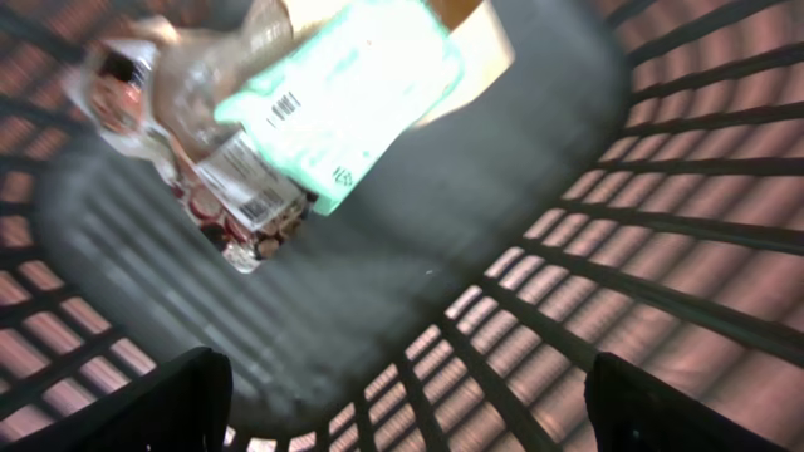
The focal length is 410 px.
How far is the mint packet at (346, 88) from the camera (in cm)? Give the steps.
Actual size ≈ 6.6 cm
Endpoints: (303, 45), (396, 137)
Apparent size = √((396 − 303)² + (137 − 45)²) = 131 px
Distance from the camera = focal length × actual size ÷ apparent size = 410 × 6.6 ÷ 131 = 20.7 cm
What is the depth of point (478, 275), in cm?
26.9
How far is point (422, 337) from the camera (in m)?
0.261
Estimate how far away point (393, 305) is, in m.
0.280
